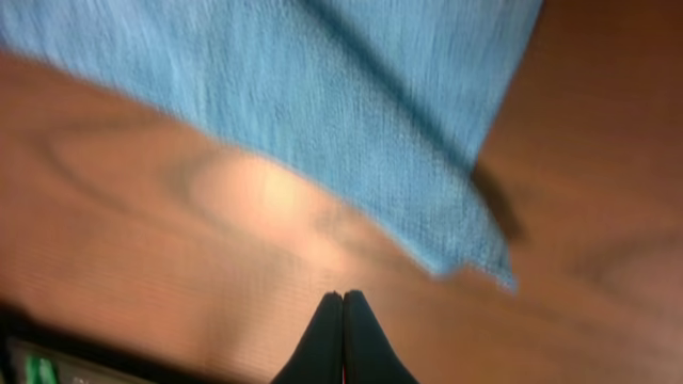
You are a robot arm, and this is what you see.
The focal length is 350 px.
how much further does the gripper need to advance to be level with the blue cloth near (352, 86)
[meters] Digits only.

0.098

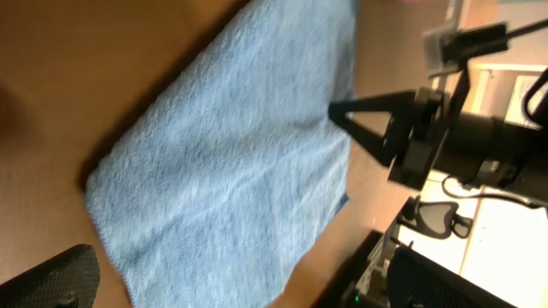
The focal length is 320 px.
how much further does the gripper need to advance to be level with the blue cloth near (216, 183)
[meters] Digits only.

0.103

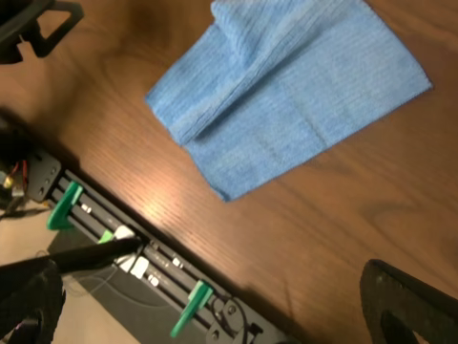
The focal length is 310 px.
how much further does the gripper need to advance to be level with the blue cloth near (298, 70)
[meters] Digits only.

0.354

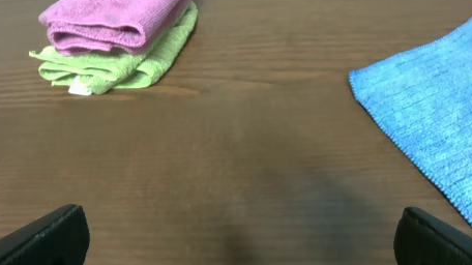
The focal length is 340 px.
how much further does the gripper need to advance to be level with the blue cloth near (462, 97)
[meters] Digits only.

0.189

